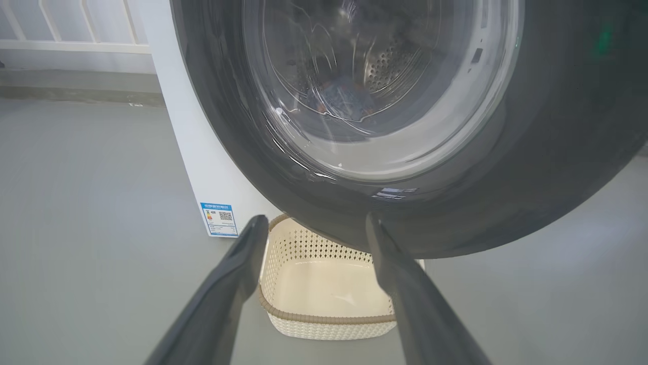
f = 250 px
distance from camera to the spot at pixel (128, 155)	32.9 in
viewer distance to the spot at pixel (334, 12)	12.5 in
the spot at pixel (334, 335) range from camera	15.0 in
